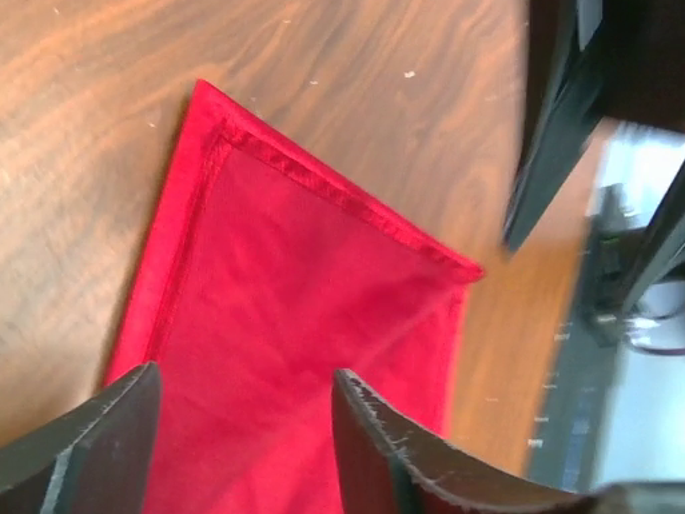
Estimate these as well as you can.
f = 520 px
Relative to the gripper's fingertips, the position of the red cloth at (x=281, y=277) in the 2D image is higher.
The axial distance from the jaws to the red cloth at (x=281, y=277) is 11.0 cm.
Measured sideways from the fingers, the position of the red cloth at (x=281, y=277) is 1.3 cm right.
